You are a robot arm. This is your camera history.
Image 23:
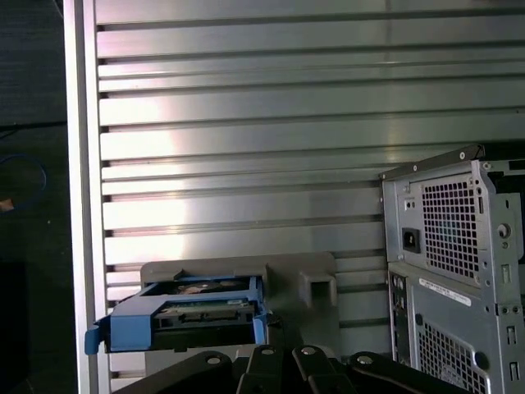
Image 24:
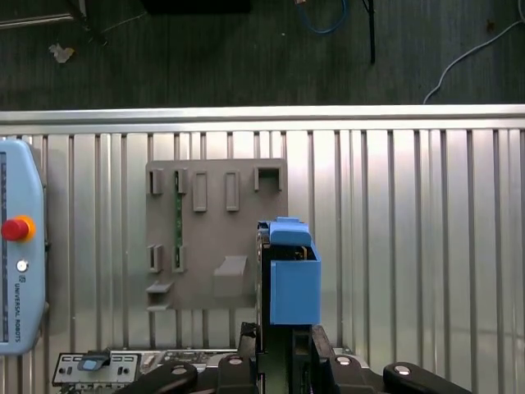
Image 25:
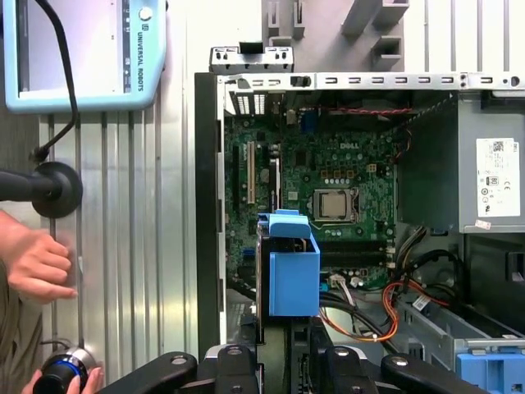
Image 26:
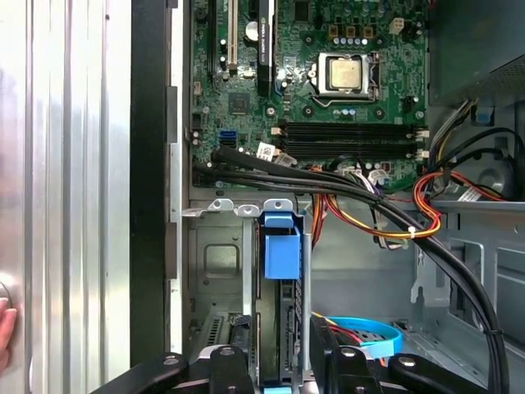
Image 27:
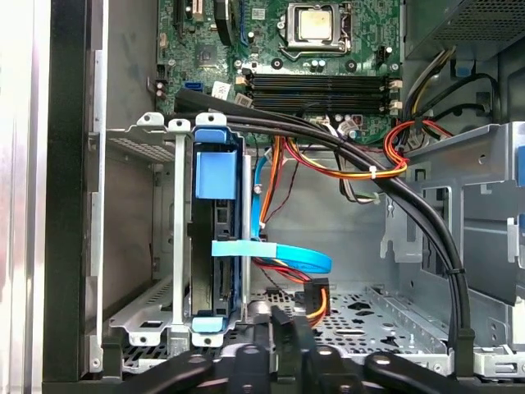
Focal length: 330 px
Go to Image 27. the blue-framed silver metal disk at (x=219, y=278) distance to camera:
18.7cm
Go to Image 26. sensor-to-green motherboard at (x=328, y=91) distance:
33.0cm
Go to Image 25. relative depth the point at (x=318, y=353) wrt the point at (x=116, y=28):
-32.5cm
